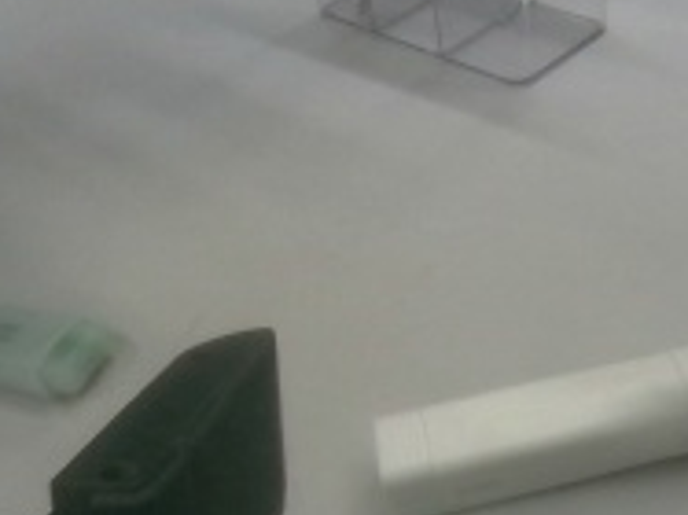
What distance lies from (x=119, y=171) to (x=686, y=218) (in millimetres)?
208

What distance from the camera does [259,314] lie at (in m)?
0.248

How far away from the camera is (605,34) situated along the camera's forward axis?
1.073ft

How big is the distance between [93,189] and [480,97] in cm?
14.9

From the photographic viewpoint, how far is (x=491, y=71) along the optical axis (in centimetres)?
31.8

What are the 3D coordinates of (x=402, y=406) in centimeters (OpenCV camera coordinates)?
(1.6, 3.9, 20.9)

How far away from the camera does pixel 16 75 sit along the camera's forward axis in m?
0.400

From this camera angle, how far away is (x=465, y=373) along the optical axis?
21.3 centimetres

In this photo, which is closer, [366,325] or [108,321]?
[366,325]

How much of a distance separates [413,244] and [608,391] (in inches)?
3.90

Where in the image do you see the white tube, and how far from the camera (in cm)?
[575,424], 16.8 cm

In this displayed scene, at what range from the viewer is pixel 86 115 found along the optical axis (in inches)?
14.13

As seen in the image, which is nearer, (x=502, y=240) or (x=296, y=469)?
(x=296, y=469)

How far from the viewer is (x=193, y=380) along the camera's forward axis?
8.7 cm

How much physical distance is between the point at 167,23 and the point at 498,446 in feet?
1.010

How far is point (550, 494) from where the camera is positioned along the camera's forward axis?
0.588 ft

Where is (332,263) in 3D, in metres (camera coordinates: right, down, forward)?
(-0.003, 0.002, 0.258)
